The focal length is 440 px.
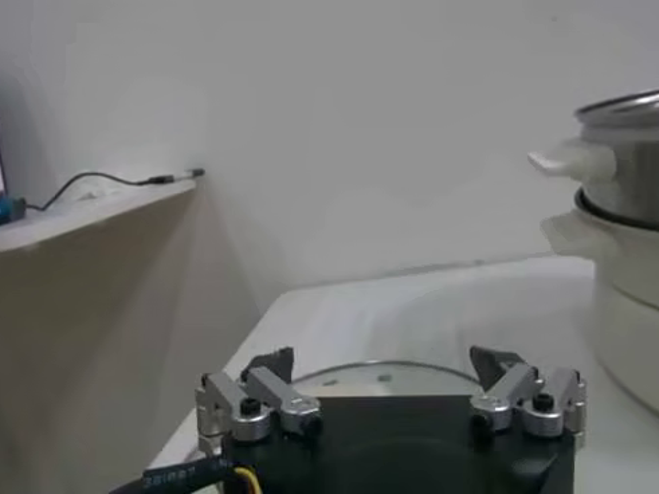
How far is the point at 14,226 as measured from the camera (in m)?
0.481

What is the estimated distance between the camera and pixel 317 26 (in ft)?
2.091

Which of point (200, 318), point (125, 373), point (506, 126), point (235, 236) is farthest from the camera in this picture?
point (125, 373)

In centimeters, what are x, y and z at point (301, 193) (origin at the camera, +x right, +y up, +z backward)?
(-4.5, 8.7, -73.1)

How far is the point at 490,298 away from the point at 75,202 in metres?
0.632

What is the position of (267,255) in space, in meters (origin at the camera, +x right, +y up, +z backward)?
(-0.107, -0.015, -0.784)

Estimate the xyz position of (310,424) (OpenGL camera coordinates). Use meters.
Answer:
(-0.007, -0.063, -0.158)

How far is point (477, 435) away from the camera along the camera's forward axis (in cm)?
14.9

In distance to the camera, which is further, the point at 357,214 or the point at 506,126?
the point at 357,214

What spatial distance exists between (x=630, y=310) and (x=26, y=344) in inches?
44.16

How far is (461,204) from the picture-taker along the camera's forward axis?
2.213 feet

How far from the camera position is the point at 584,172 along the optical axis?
28.8 centimetres

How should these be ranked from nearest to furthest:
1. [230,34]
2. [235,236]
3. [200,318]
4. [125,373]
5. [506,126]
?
[506,126] < [230,34] < [235,236] < [200,318] < [125,373]

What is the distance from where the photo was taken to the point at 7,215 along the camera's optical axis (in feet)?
1.740

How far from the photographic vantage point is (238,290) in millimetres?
821

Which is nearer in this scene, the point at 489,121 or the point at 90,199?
the point at 489,121

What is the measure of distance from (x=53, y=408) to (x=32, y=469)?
0.762 feet

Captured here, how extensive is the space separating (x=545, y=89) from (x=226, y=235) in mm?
555

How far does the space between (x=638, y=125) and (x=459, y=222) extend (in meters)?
0.437

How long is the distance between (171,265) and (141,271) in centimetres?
6.6

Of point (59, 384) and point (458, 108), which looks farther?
point (59, 384)

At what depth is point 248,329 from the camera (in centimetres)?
84.5

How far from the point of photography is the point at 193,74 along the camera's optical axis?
2.322 feet
